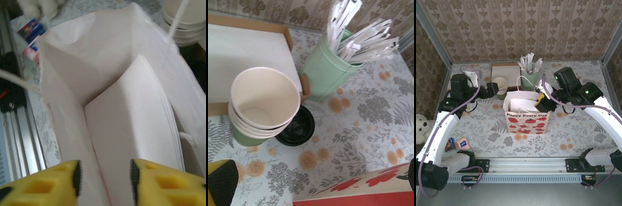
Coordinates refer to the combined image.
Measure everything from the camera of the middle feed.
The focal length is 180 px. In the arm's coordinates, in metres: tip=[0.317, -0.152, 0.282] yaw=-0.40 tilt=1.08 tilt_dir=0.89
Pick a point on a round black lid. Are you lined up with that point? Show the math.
Round black lid: at (295, 127)
Going straight down, the gripper lands at: (249, 198)
Gap right in the picture ≈ 0.066 m
Gap up in the picture ≈ 0.135 m
Picture right, in the arm's axes = (cos(yaw), sin(yaw)) = (cos(-0.40), sin(-0.40)) = (0.921, -0.389)
Picture up, in the arm's axes = (-sin(yaw), cos(yaw)) = (0.389, 0.921)
Move = gap right × picture right + gap up × picture up = 0.066 × (0.921, -0.389) + 0.135 × (0.389, 0.921) = (0.113, 0.099) m
New position = tip + move = (0.317, -0.152) + (0.113, 0.099) = (0.430, -0.053) m
Distance to move = √(0.113² + 0.099²) = 0.150 m
Lined up (within 0.02 m)? 0.150 ≥ 0.02, so no
